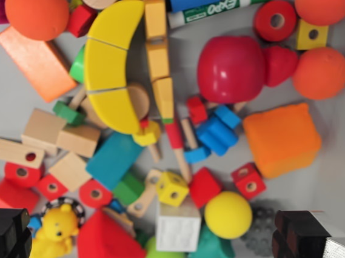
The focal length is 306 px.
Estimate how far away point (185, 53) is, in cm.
37.7
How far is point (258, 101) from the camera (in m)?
0.40
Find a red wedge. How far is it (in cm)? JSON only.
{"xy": [108, 242], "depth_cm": 39.8}
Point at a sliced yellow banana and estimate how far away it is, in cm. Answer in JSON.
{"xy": [111, 63], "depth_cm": 31.2}
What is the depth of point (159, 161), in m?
0.43
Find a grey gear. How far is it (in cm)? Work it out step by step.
Position in the image: (261, 224)
Edge pixels: (255, 254), (262, 206)
Apparent span = sqrt((262 - 255)^2 + (254 - 206)^2) = 49 px
Actual span ≈ 6.6 cm
Depth = focal length * actual span / apparent span = 306 * 6.6 / 49 = 41.2 cm
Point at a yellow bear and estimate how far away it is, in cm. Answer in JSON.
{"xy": [55, 233], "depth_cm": 41.4}
